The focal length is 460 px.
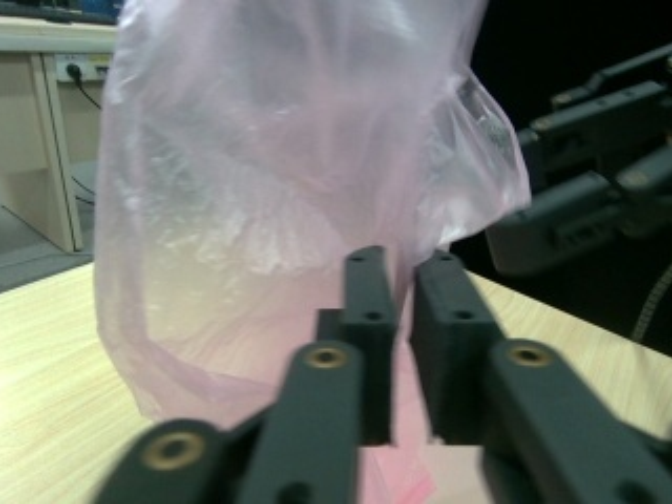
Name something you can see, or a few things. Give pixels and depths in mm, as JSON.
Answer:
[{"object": "pink plastic bag", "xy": [295, 190], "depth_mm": 128}, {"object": "wooden table", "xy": [11, 387], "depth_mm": 337}]

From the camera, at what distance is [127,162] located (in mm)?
131

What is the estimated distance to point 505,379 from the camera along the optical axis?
2.48 inches

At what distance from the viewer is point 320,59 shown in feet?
0.445

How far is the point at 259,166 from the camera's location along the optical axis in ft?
0.423

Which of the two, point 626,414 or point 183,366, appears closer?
point 183,366

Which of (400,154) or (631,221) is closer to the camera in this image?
(400,154)

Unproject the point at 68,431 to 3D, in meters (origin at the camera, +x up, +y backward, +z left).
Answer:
(-0.119, -0.310, 0.176)

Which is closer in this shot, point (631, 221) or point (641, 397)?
point (631, 221)

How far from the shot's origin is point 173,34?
145 mm

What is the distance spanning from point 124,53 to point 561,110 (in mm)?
175

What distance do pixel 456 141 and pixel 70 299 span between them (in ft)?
1.388

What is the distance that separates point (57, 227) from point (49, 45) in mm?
633

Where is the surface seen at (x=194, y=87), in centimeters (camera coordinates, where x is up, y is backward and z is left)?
(4.9, -13.9, 4.2)

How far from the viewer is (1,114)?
136.1 cm

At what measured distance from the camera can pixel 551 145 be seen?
0.611 feet

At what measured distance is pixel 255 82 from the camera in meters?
0.137

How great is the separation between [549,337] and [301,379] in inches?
18.57
